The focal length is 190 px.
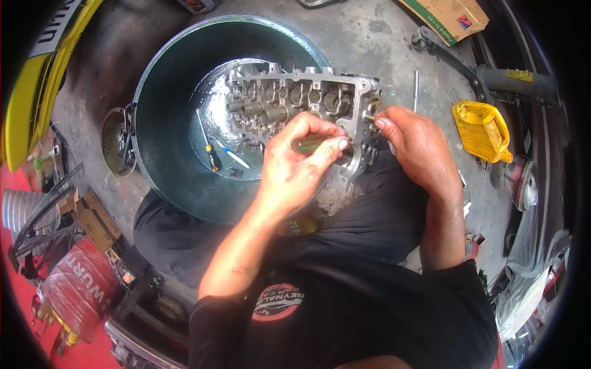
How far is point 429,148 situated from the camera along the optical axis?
16.5 cm

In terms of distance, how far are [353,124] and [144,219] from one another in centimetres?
46.7

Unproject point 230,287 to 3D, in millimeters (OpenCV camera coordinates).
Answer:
(-89, 152, 261)

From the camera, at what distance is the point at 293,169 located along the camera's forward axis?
0.198 m

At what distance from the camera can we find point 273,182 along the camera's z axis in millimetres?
205

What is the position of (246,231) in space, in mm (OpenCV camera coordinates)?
(-52, 52, 236)

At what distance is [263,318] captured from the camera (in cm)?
19.8

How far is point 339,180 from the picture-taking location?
0.959 ft

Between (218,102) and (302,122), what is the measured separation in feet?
1.746

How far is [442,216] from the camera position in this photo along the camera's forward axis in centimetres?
18.6

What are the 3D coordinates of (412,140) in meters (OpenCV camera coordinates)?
(0.142, -0.057, 0.175)

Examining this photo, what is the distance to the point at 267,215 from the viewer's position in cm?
21.8

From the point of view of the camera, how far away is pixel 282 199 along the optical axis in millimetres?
210

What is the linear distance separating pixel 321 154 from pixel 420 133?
4.76 inches

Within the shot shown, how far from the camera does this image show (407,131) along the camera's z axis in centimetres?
18.0
